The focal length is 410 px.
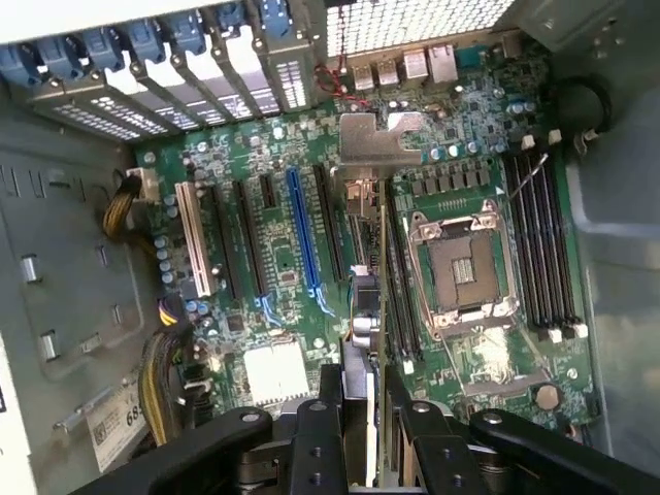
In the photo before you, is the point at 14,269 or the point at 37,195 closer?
the point at 14,269

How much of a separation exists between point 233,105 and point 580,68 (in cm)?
23.7

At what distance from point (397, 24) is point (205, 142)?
6.30 inches

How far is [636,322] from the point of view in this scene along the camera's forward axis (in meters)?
0.267

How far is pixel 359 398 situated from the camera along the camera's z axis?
0.400ft

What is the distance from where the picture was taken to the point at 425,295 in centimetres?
31.5

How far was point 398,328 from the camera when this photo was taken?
31.3 cm

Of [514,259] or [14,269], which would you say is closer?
[14,269]

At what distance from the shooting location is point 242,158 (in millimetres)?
309

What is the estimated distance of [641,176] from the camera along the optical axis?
9.55 inches

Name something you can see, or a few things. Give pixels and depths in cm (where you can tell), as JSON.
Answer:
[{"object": "gpu", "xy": [381, 278]}, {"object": "single motherboard", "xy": [278, 258], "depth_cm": 31.4}]

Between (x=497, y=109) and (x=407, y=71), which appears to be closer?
(x=407, y=71)

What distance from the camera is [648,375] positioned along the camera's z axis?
10.40 inches

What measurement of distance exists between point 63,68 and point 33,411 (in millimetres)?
157

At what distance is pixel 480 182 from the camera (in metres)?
0.305

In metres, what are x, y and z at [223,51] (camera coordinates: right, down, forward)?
(-0.052, -0.098, 0.197)

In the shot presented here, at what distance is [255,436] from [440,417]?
46 mm

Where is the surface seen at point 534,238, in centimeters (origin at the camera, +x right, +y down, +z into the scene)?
(15.8, -1.0, 31.0)
